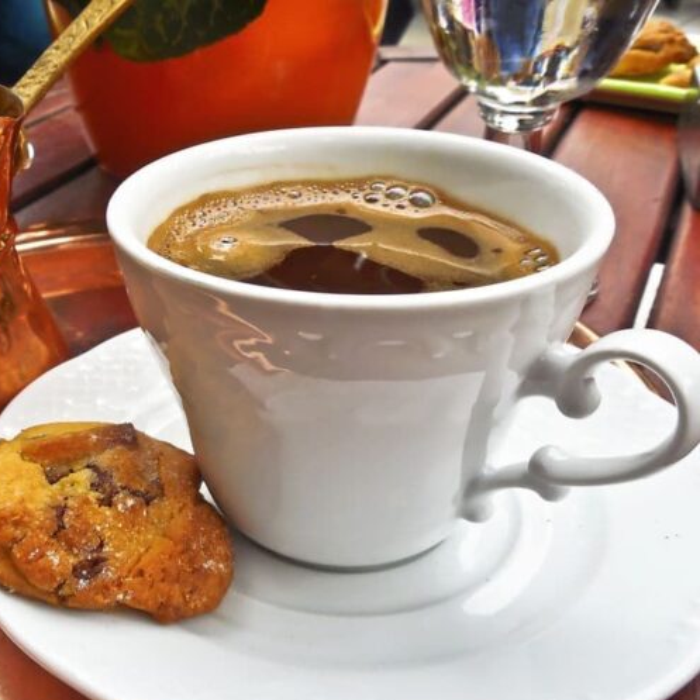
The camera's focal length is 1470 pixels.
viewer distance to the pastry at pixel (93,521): 220 mm
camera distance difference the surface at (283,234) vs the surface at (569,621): 36 mm
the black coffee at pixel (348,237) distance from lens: 249 mm
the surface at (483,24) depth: 324 mm
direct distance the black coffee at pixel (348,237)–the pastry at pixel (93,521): 68 mm
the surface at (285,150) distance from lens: 256 mm
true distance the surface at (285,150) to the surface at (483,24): 92 mm
